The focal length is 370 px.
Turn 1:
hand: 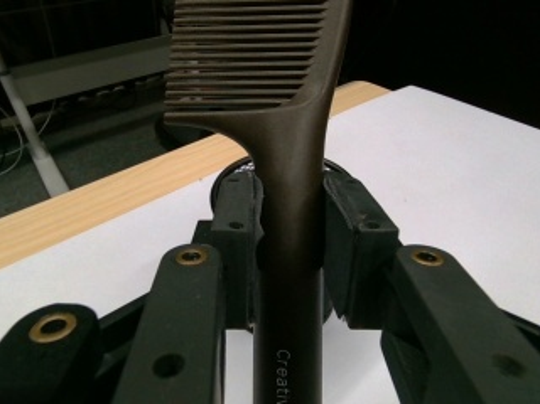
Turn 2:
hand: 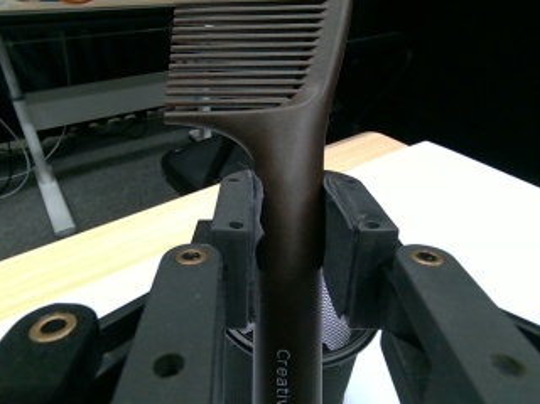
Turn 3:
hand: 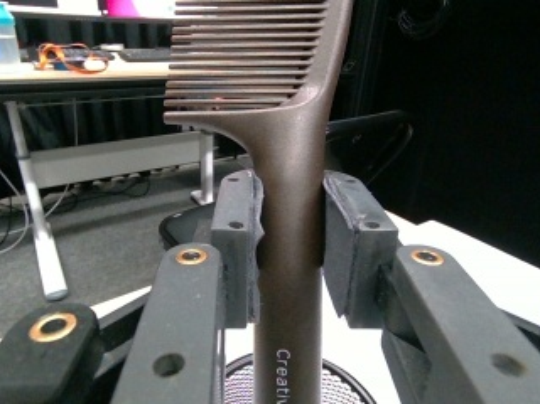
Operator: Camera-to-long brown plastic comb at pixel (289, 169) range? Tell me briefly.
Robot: It's 9.9 centimeters away.
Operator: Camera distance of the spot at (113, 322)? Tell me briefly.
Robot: Approximately 6.9 centimeters.
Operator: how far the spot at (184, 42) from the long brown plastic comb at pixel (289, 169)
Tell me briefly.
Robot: Around 4.8 centimeters.
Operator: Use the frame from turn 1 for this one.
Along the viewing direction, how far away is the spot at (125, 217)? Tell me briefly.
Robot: The camera is 34.0 centimeters from the spot at (125, 217).
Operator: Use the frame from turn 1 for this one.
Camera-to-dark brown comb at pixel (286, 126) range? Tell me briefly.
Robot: It's about 9.8 centimeters away.
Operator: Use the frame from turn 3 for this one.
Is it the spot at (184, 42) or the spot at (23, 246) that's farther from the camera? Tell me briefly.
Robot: The spot at (23, 246), I'd say.
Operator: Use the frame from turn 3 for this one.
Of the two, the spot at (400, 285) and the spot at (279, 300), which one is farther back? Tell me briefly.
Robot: The spot at (279, 300) is more distant.
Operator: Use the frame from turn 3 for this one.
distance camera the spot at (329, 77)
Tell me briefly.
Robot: Depth: 10.1 centimeters.
